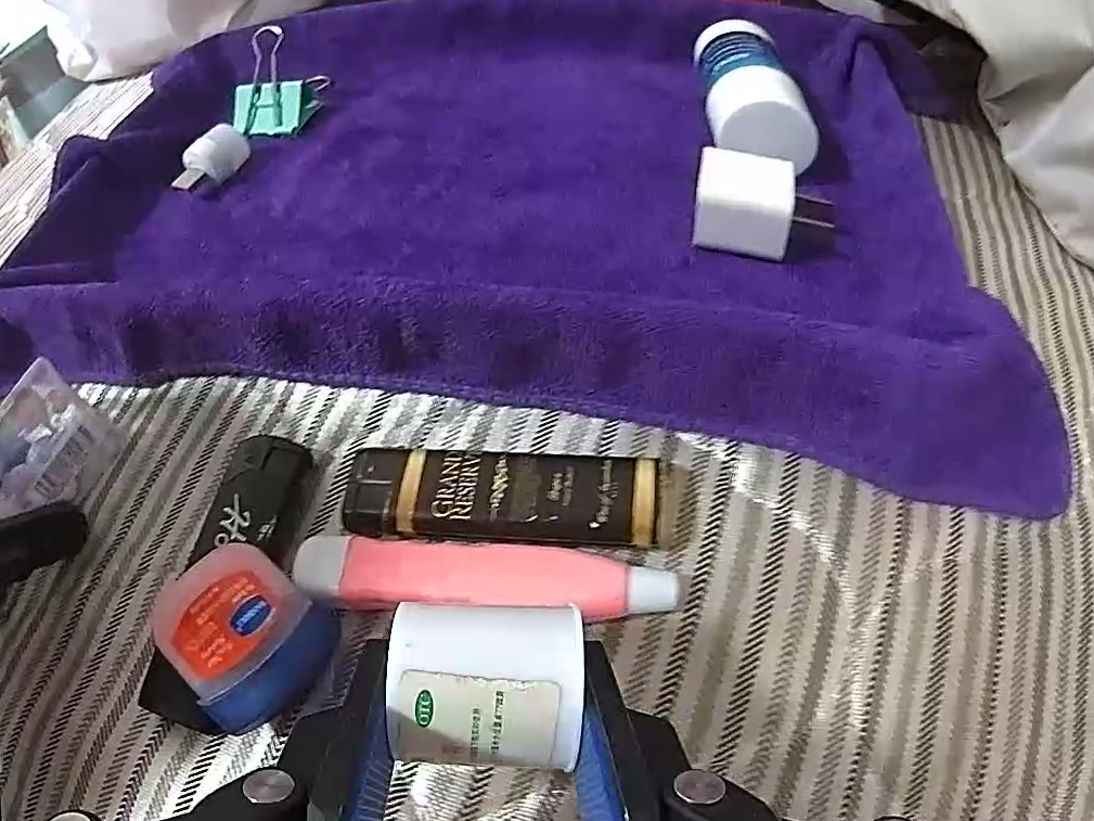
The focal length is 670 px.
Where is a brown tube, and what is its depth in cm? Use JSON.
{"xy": [533, 498], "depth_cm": 15.2}
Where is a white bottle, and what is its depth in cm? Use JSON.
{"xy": [756, 111], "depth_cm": 17.6}
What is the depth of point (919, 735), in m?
0.119
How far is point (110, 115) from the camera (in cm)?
34.8
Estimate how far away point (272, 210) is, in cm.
23.4
